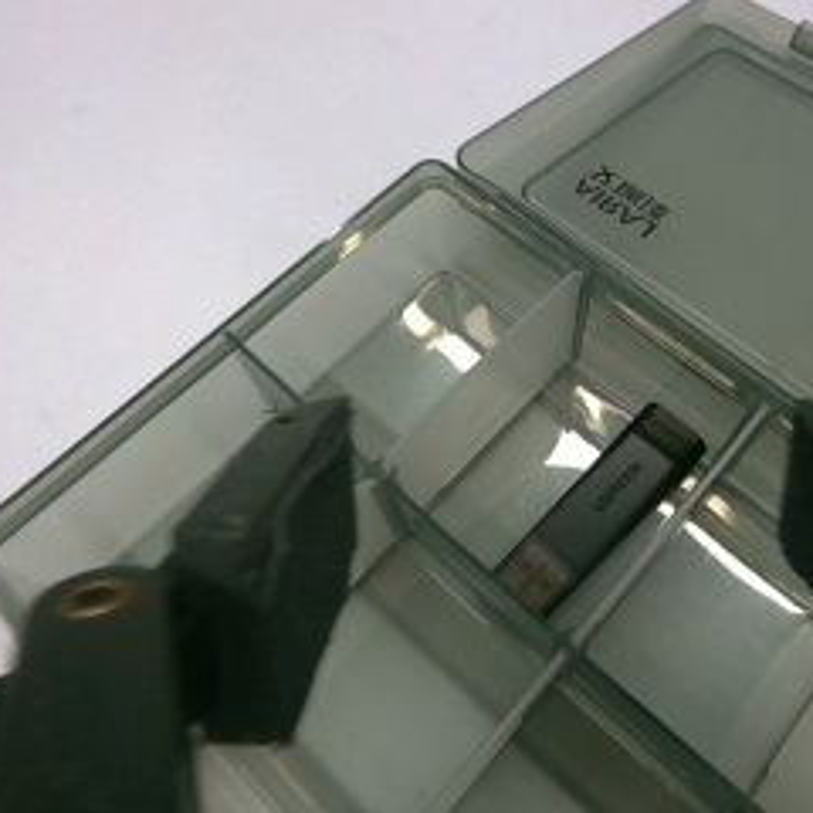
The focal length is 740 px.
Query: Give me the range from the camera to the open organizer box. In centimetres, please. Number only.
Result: 20.0
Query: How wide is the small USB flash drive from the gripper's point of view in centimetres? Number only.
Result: 1.6
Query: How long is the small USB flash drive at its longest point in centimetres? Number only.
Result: 5.8
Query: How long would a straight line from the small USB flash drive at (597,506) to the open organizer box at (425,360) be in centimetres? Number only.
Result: 6.2
